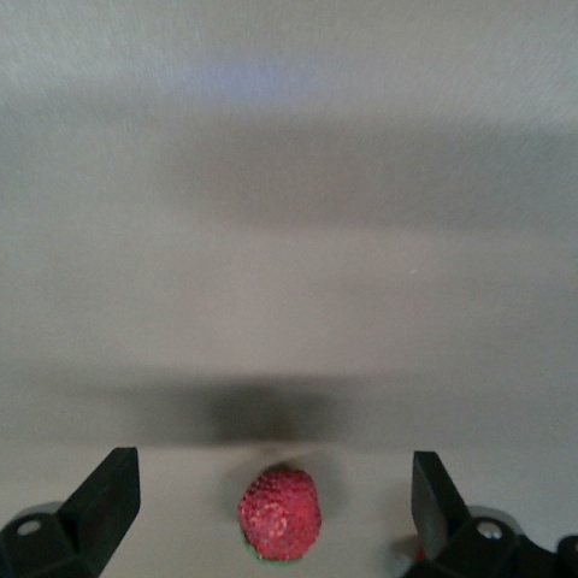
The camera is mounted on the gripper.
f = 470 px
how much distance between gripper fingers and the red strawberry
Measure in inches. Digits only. 0.9
